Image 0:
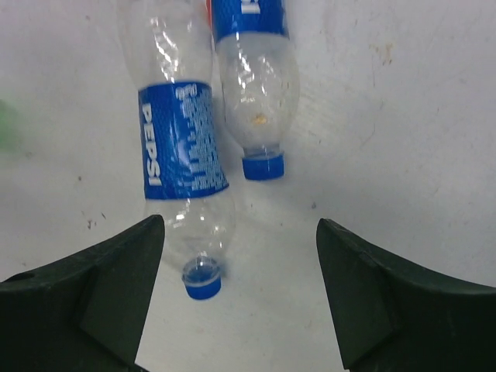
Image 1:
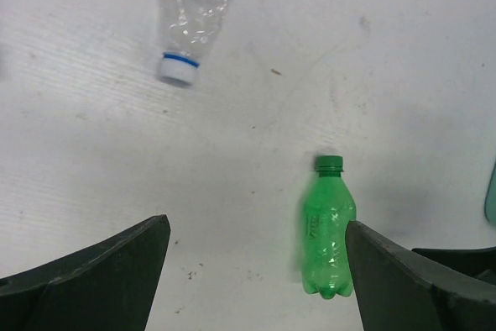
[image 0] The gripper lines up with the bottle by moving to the left.
